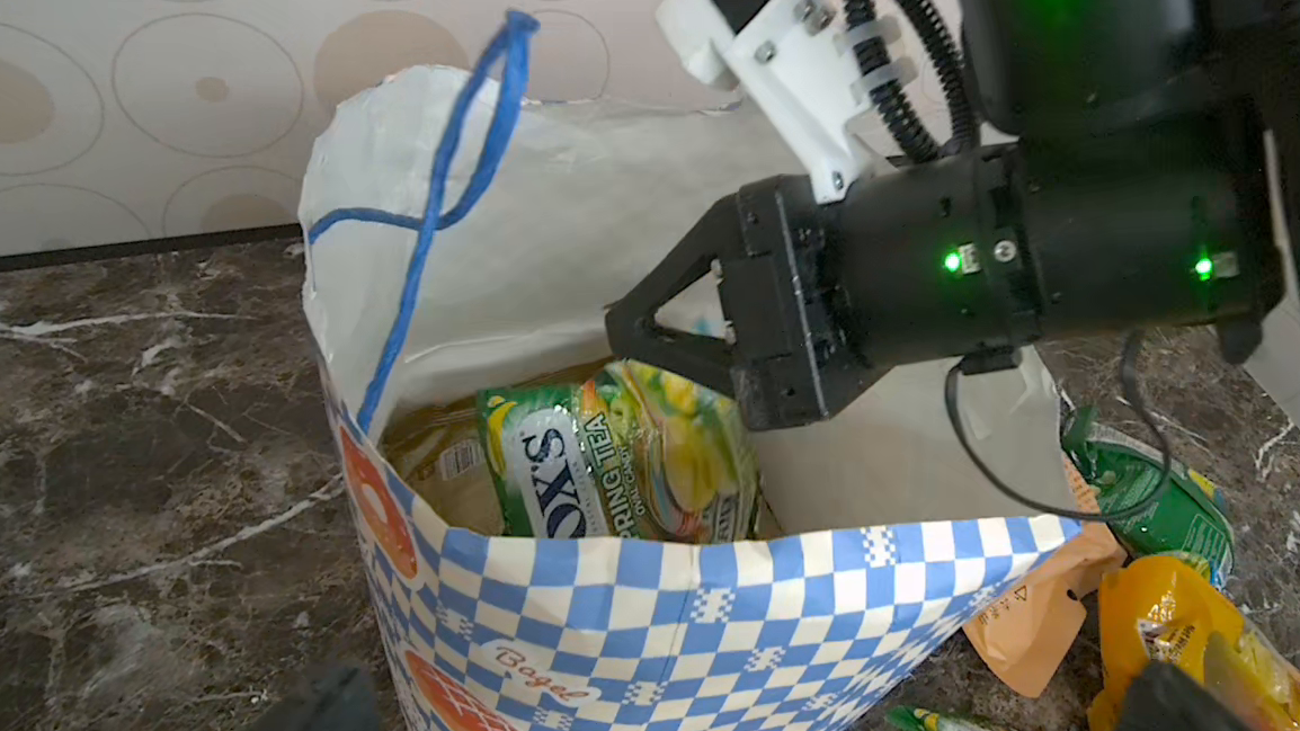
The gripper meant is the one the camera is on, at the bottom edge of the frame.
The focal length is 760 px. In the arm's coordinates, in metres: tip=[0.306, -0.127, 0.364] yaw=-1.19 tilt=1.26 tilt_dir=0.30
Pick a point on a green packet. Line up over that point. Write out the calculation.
Green packet: at (617, 453)
Going straight down, the gripper lands: below the image
Offset right in the image ≈ -0.004 m
Offset up in the image ≈ 0.187 m
Image right, in the arm's axes = (cos(yaw), sin(yaw)) = (cos(-1.19), sin(-1.19)) = (0.372, -0.928)
Image up, in the arm's axes = (-sin(yaw), cos(yaw)) = (0.928, 0.372)
Move = offset right * image right + offset up * image up = -0.004 * (0.372, -0.928) + 0.187 * (0.928, 0.372) = (0.172, 0.073) m
New position = tip + move = (0.306, -0.127) + (0.172, 0.073) = (0.478, -0.054) m
Distance to move = sqrt(0.172^2 + 0.073^2) = 0.187 m
Lined up already (within 0.02 m)? 0.187 >= 0.02, so no
